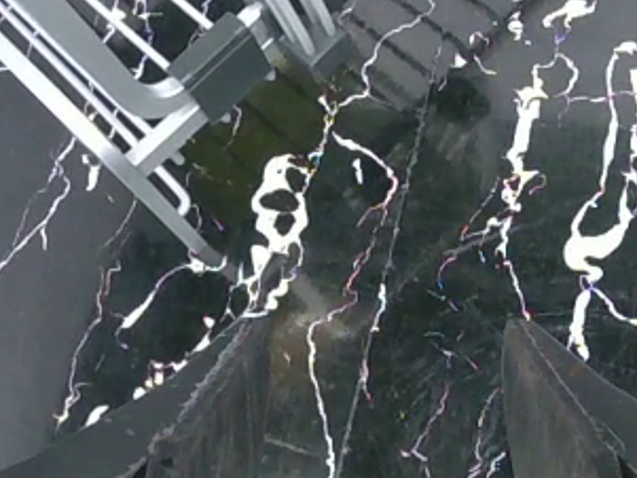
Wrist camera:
distance camera the spot at pixel column 460, row 149
(Unit: inches)
~13.4 in.
Can you tell how far the spot at pixel column 341, row 92 is from the camera (inches)?
~14.3 in.
Give me the depth of the spot at pixel column 346, row 428. (Unit: inches)
~12.3 in.
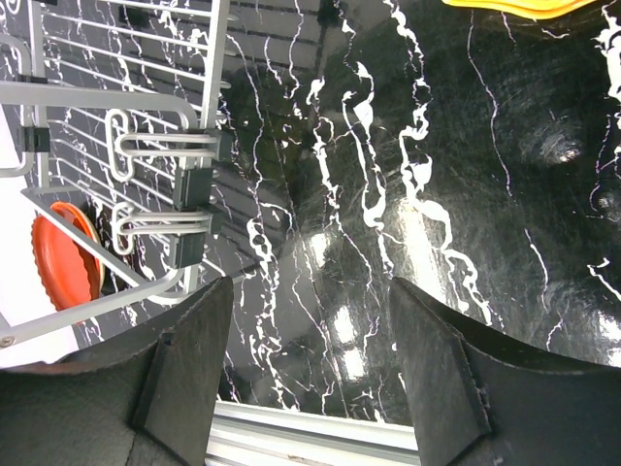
distance camera the spot at pixel column 289, row 149
(Unit: inches)
~12.8 in.
Can you tell how far the spot at pixel column 464, row 171 is from the camera (inches)?
~9.8 in.
Give me the depth of the spot at pixel column 188, row 360. (Unit: inches)
~3.8 in.
